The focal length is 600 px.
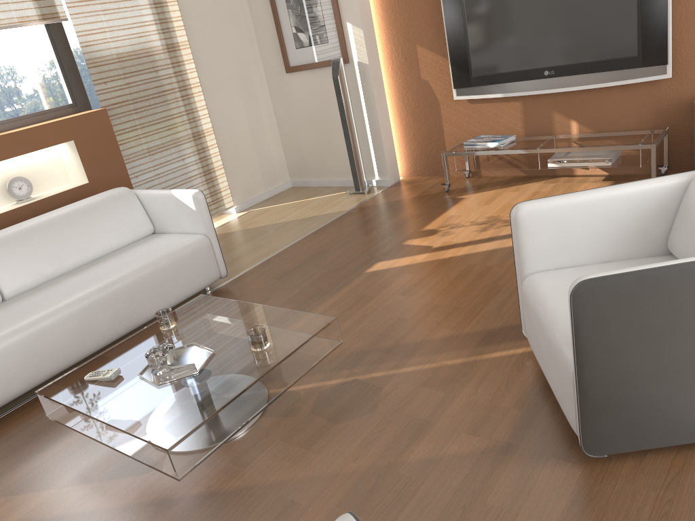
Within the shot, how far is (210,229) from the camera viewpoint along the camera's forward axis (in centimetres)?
380

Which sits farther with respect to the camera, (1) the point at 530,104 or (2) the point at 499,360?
(1) the point at 530,104

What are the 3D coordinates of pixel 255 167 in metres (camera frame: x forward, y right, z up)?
(5.80, -0.89, 0.89)

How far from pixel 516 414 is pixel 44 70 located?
411 centimetres

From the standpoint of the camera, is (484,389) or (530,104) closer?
(484,389)

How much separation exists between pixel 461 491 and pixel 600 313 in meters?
0.72

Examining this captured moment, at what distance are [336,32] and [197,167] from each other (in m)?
1.67

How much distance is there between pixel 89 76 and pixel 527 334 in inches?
156

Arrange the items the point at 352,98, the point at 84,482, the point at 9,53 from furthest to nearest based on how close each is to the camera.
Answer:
the point at 352,98
the point at 9,53
the point at 84,482

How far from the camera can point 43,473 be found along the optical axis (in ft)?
8.00

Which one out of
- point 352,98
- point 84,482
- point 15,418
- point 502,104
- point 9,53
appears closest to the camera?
point 84,482

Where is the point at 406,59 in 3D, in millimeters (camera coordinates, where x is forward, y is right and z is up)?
(5132, 501, 1716)

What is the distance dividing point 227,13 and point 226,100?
2.49 ft

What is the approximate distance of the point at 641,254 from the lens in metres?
2.34

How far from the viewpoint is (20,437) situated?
273cm

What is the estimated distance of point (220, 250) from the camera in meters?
3.87

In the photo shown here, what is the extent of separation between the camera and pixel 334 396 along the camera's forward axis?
2.53 meters

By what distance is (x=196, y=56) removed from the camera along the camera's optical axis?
17.0 ft

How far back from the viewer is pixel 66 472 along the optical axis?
2.41m

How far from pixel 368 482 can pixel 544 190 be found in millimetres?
3094

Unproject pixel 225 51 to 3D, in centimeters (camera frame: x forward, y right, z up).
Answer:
(542, -110, 188)

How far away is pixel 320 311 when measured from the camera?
10.9 feet

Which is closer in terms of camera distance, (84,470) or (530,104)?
(84,470)
